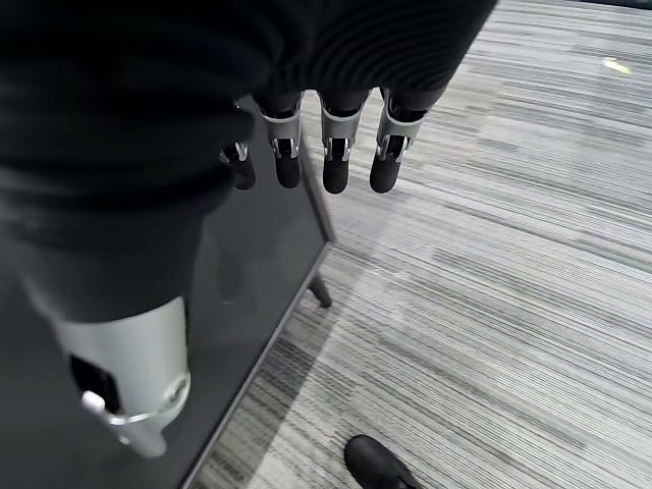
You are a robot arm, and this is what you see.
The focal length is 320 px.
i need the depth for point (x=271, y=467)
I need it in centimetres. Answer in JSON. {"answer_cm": 54.3}
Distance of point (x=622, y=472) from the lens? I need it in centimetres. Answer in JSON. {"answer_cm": 44.5}
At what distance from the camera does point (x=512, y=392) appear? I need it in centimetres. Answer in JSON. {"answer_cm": 51.5}
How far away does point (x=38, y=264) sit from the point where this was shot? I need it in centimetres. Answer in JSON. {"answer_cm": 6.3}
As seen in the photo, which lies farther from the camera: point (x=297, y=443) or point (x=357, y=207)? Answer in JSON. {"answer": "point (x=357, y=207)"}
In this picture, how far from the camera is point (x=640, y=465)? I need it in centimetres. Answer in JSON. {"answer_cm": 44.4}
